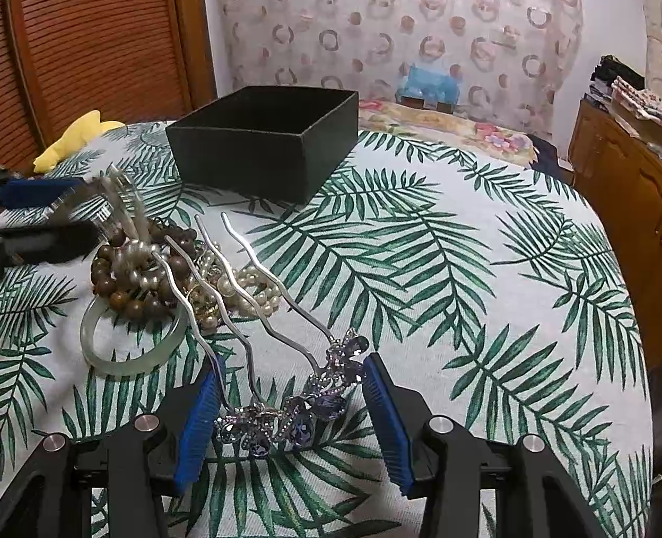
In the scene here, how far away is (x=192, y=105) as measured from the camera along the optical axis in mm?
1260

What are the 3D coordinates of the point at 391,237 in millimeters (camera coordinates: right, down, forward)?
(40, -21, 214)

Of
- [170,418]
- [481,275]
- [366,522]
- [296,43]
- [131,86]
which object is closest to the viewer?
[170,418]

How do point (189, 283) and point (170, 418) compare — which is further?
point (189, 283)

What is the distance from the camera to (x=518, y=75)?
4.749 ft

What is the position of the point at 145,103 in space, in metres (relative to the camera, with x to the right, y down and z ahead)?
(-0.696, -0.657, 1.001)

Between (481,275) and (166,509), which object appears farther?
(481,275)

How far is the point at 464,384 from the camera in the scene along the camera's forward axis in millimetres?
141

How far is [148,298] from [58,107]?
1012 millimetres

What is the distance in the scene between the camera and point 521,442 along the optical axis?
67 millimetres

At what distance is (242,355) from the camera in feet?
0.497

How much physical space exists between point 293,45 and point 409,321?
219.7cm

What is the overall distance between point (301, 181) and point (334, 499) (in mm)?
192

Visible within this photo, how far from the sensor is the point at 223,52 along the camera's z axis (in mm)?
1890

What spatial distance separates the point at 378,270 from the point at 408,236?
3.9 cm

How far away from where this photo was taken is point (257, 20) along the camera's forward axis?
1676 mm

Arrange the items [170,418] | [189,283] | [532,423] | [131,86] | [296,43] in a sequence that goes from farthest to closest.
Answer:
[296,43], [131,86], [189,283], [532,423], [170,418]

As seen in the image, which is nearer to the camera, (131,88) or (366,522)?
(366,522)

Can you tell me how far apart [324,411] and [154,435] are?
61 millimetres

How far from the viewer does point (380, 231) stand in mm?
218

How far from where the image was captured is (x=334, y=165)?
270mm

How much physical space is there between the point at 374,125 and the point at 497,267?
1083 millimetres

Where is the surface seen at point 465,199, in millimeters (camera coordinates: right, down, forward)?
(112, -57, 250)
